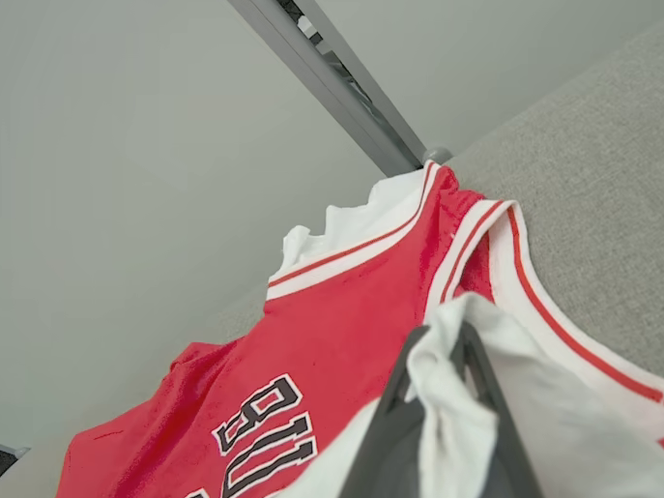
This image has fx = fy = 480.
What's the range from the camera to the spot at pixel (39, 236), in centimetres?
75.2
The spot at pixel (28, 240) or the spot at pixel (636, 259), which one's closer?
spot at pixel (636, 259)
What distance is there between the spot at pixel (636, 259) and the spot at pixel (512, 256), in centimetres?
5.6
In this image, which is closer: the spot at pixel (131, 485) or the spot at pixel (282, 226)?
spot at pixel (131, 485)
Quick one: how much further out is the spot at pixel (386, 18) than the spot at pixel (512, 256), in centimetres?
33.3
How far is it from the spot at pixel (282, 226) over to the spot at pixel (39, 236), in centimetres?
33.3
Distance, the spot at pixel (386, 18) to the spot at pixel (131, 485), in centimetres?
49.9
